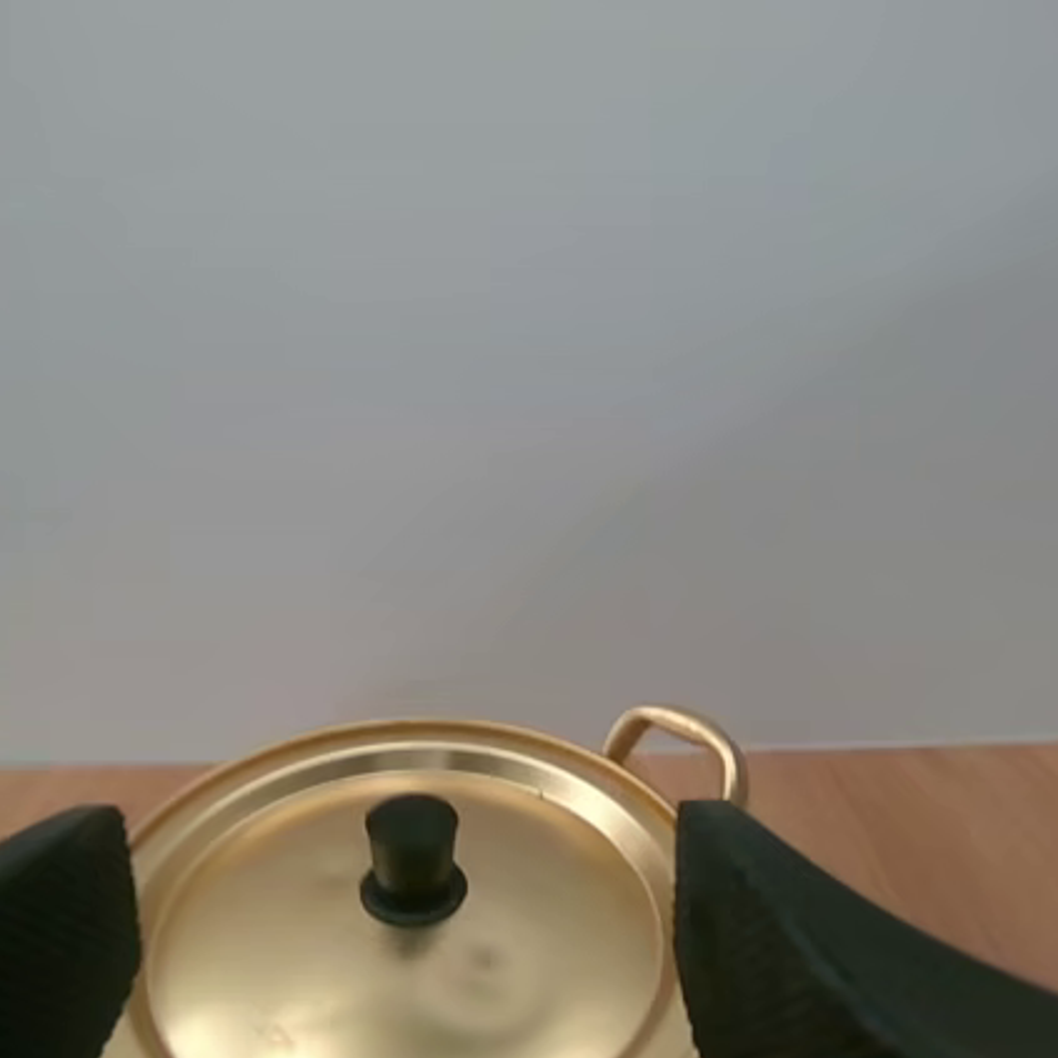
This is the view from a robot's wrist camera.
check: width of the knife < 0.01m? I can't find the knife in this picture.
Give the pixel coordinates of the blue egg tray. I can't spot any blue egg tray.
